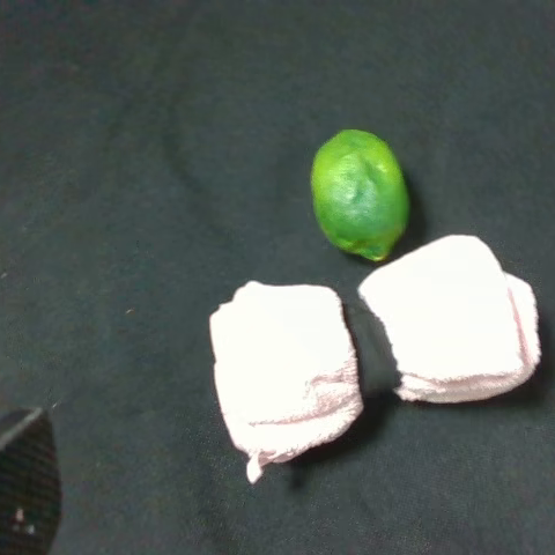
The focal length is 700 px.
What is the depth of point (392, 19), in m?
0.55
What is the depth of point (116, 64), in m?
0.53
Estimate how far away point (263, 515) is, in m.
0.41
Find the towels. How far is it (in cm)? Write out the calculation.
Location: (448, 318)
Edges: (390, 347), (533, 292)
Size in pixels = √((533 − 390)² + (347 − 292)²) = 153 px
Physical size ≈ 8.9 cm
Depth = focal length × physical size / size in pixels = 700 × 8.9 / 153 = 40.7 cm
